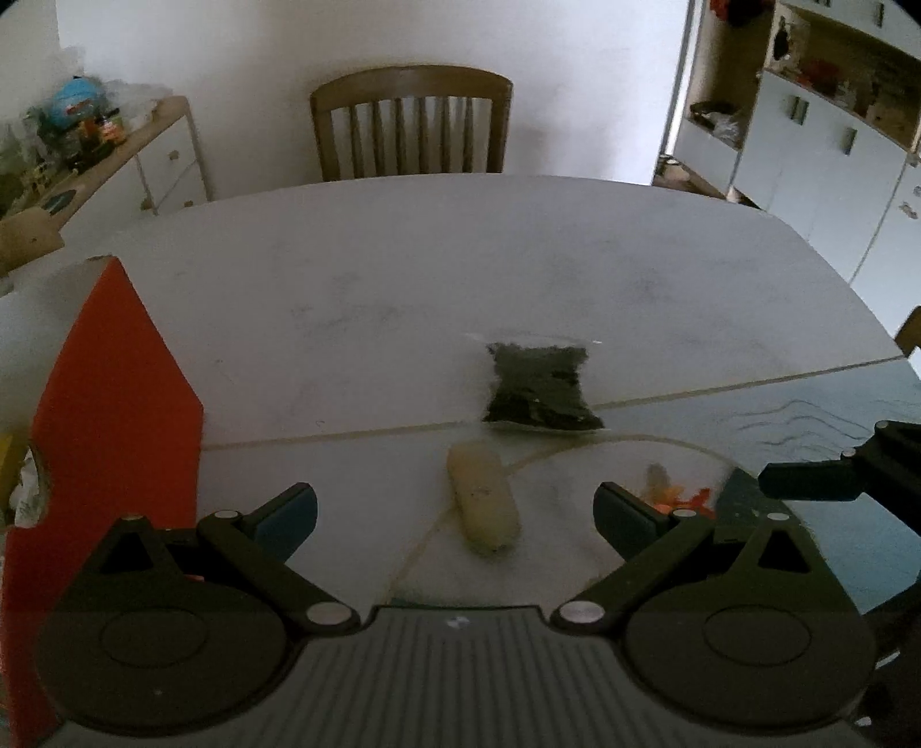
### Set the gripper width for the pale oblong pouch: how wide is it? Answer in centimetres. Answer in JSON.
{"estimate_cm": 2.4}

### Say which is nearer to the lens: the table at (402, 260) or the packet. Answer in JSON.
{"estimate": "packet"}

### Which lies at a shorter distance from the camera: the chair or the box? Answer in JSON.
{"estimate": "box"}

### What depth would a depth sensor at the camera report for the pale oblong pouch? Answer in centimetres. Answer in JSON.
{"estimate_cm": 17.3}

